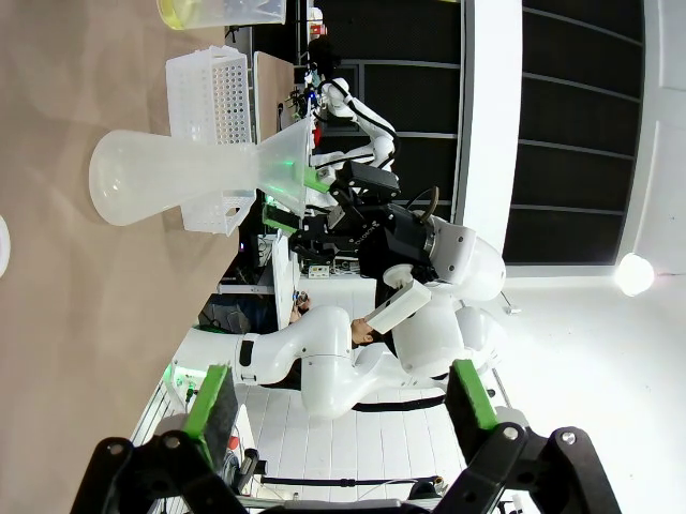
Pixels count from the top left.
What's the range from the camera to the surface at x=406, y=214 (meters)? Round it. It's 0.43 meters away.
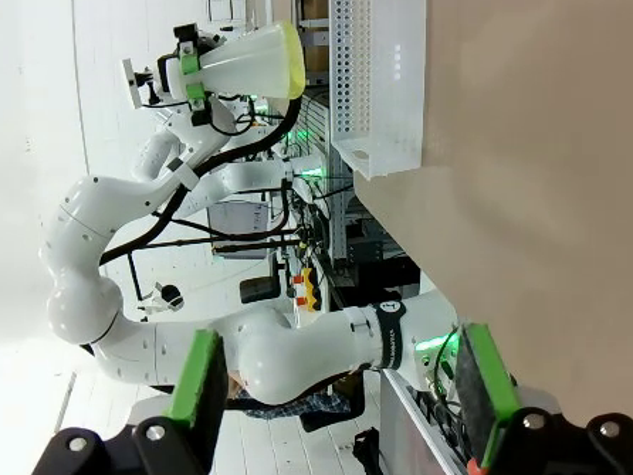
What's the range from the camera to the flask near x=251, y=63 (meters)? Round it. It's 0.61 meters away.
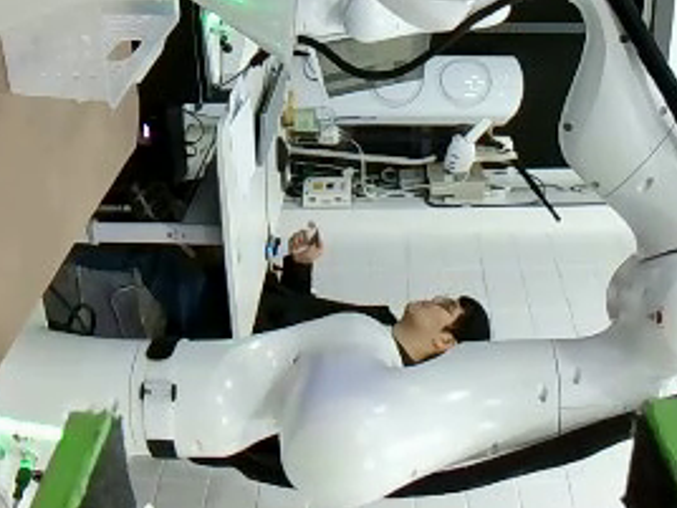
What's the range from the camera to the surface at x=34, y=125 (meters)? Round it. It's 0.62 meters away.
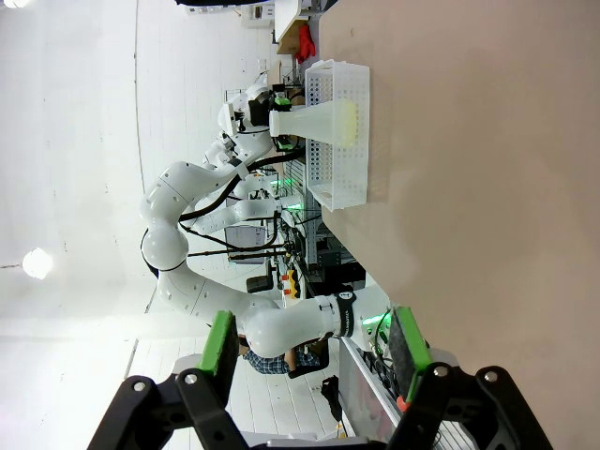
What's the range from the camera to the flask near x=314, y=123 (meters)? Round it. It's 0.66 meters away.
